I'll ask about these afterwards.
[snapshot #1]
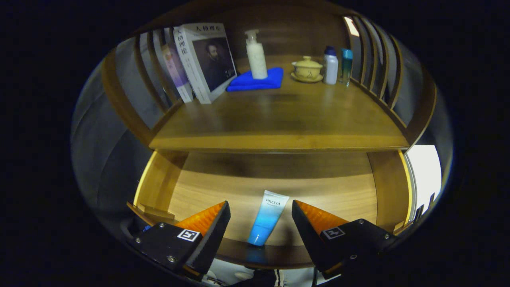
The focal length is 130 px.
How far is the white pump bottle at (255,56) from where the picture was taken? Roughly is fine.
About 25cm from the camera.
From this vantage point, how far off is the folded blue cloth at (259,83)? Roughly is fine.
I'd estimate 28cm.
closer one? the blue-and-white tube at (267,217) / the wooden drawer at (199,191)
It's the blue-and-white tube.
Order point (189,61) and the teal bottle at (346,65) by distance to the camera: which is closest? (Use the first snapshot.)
Point (189,61), I think.
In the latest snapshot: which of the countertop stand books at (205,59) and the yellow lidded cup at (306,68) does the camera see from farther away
The yellow lidded cup is deeper.
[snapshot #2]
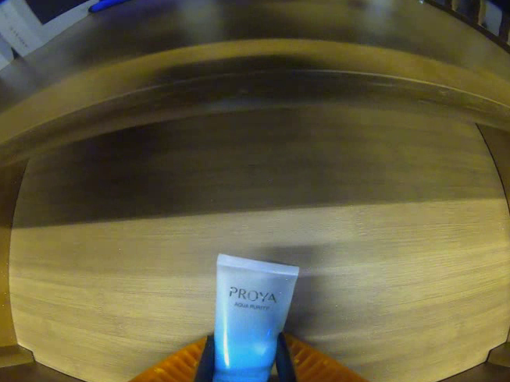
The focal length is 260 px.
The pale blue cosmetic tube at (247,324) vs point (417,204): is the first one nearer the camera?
Yes.
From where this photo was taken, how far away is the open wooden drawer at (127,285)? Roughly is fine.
Estimated at 15cm.
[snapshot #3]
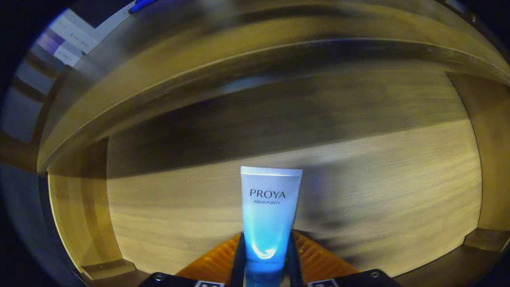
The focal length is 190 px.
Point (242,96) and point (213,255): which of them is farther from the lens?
Point (242,96), it's more distant.
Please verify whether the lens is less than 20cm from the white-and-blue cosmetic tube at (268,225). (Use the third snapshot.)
Yes.
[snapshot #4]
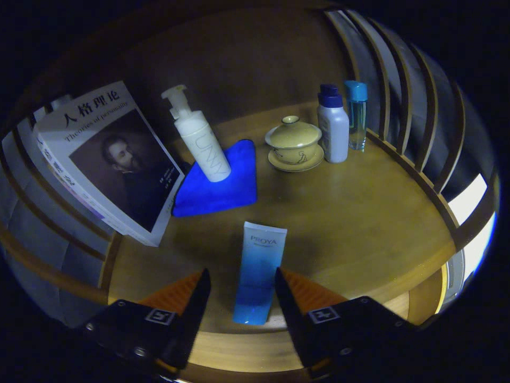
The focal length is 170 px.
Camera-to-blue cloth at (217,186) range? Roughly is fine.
Around 25cm.
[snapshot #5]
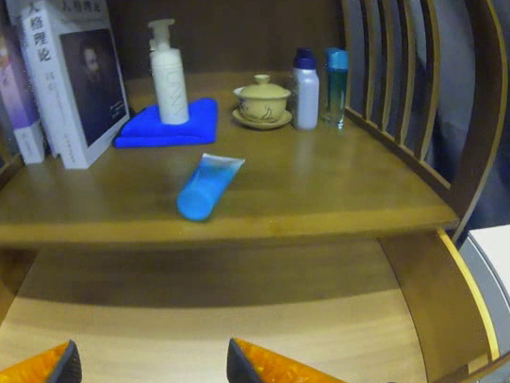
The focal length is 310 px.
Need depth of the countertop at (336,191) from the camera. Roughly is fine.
Roughly 30cm.
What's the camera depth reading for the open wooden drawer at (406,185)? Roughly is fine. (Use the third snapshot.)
It's 12cm away.
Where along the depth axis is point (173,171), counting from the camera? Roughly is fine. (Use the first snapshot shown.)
It's roughly 28cm from the lens.
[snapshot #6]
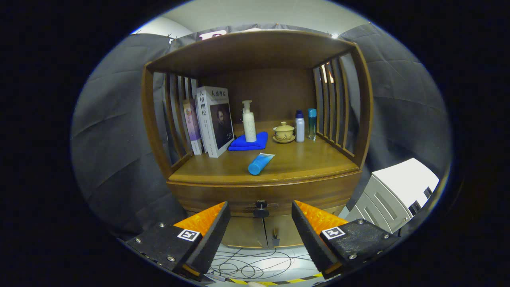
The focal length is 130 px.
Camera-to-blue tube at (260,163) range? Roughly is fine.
About 30cm from the camera.
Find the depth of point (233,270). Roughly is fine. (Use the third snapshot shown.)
I'd say 8cm.
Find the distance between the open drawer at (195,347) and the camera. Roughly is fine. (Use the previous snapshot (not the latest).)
Maybe 27cm.
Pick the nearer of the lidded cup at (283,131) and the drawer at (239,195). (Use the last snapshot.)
The drawer, it seems.
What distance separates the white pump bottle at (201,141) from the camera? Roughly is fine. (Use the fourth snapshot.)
Looks like 22cm.
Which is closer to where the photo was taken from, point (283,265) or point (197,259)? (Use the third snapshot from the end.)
Point (283,265) is closer.
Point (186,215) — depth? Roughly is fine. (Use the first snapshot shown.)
Point (186,215) sits about 23cm away.
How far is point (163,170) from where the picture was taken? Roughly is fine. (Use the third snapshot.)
18cm, roughly.
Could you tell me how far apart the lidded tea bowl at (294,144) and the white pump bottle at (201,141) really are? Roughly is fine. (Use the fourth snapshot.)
Approximately 12cm.
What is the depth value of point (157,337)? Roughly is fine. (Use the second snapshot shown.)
The depth is 14cm.
